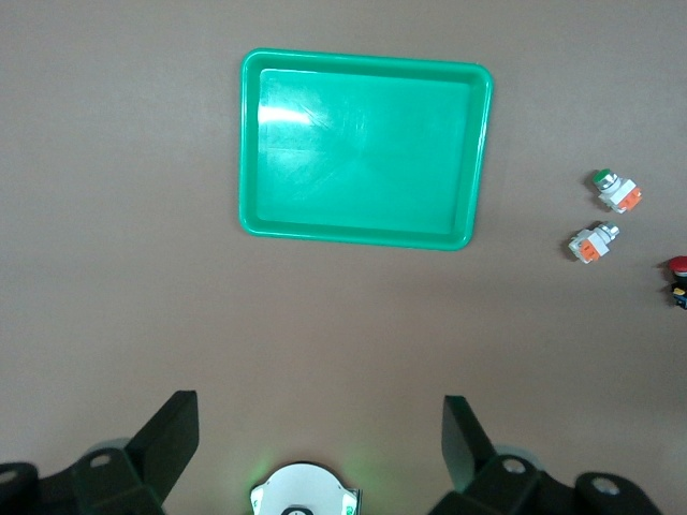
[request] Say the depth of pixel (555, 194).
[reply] Approx. 60.9 centimetres
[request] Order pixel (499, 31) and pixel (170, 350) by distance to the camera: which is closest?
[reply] Pixel (499, 31)
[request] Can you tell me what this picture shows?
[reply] A green tray lies on a plain greyish-brown surface with a few small switch-like parts to its right, and black gripper fingers and a white rounded device along the bottom edge.
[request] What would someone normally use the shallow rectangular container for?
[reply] It is normally used for holding or carrying small items.
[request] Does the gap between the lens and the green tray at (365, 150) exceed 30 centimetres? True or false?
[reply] True
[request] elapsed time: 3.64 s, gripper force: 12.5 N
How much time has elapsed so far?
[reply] 3.64 s
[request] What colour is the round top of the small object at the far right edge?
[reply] Red.
